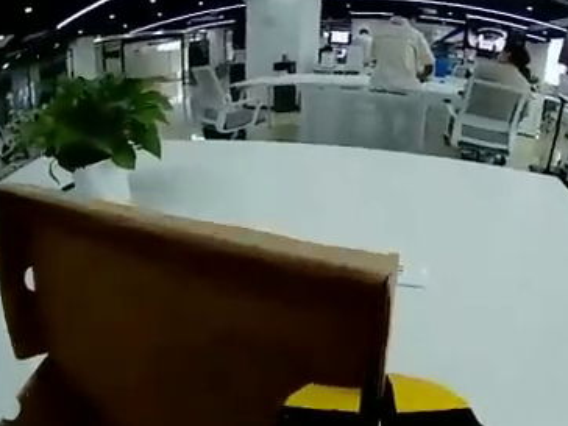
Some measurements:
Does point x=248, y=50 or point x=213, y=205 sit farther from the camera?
point x=248, y=50
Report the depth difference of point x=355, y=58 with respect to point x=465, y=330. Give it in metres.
approx. 4.65 metres
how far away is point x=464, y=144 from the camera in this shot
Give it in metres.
approx. 2.11 metres
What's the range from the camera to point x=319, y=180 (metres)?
approx. 0.78 metres
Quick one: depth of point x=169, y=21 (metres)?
approx. 5.53 metres
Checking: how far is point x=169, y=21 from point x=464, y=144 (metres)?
approx. 6.06 metres
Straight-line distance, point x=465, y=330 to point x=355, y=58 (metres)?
approx. 5.47 metres
